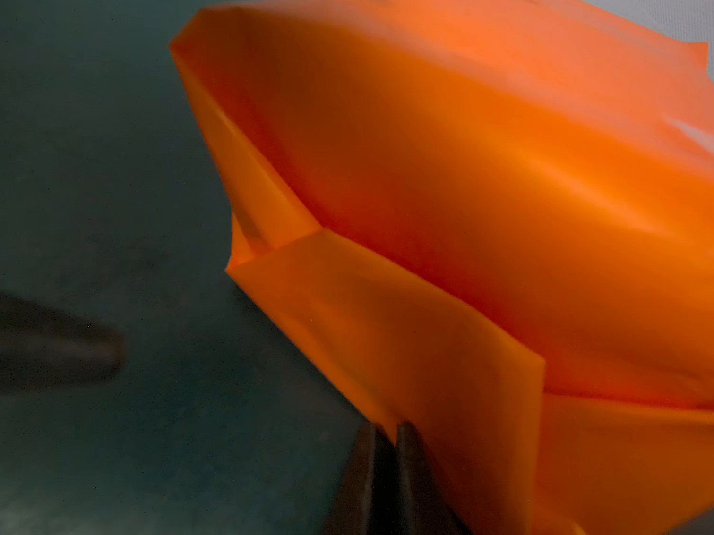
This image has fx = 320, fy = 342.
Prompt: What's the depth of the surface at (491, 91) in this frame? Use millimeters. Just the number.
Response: 63

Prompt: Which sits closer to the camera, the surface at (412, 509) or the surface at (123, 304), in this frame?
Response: surface at (412, 509)

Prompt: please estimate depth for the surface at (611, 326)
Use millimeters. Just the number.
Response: 59

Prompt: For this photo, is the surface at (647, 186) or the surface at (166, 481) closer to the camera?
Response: surface at (647, 186)

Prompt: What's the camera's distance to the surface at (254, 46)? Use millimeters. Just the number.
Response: 71

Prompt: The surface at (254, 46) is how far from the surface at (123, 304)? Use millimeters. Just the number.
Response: 94

